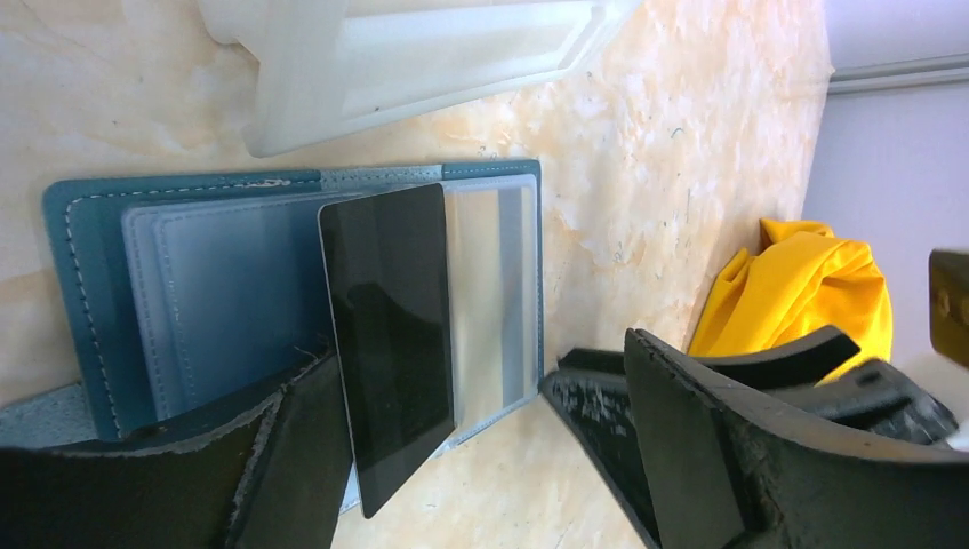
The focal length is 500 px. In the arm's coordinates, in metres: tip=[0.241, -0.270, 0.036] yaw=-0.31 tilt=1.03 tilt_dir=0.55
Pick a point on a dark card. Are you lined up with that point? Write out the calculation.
Dark card: at (389, 332)
Going straight down, the gripper lands at: (447, 327)
Gap right in the image ~ -0.027 m
Gap up in the image ~ 0.005 m
Image right, in the arm's axes = (cos(yaw), sin(yaw)) = (cos(-0.31), sin(-0.31)) = (0.952, -0.305)
Image up, in the arm's axes = (-sin(yaw), cos(yaw)) = (0.305, 0.952)
Move = gap right * image right + gap up * image up = -0.027 * (0.952, -0.305) + 0.005 * (0.305, 0.952) = (-0.024, 0.013) m
New position = tip + move = (0.241, -0.270) + (-0.024, 0.013) = (0.217, -0.257) m
Length of the move = sqrt((-0.024)**2 + 0.013**2) = 0.027 m
Lined up (within 0.02 m)? 0.027 >= 0.02, so no
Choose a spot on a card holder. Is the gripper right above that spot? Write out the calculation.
Card holder: at (80, 286)
Going straight down, the gripper lands at: (447, 327)
Gap right in the image ~ -0.091 m
Gap up in the image ~ 0.024 m
Image right, in the arm's axes = (cos(yaw), sin(yaw)) = (cos(-0.31), sin(-0.31)) = (0.952, -0.305)
Image up, in the arm's axes = (-sin(yaw), cos(yaw)) = (0.305, 0.952)
Move = gap right * image right + gap up * image up = -0.091 * (0.952, -0.305) + 0.024 * (0.305, 0.952) = (-0.079, 0.051) m
New position = tip + move = (0.241, -0.270) + (-0.079, 0.051) = (0.162, -0.219) m
Length of the move = sqrt((-0.079)**2 + 0.051**2) = 0.094 m
Lined up (within 0.02 m)? 0.094 >= 0.02, so no
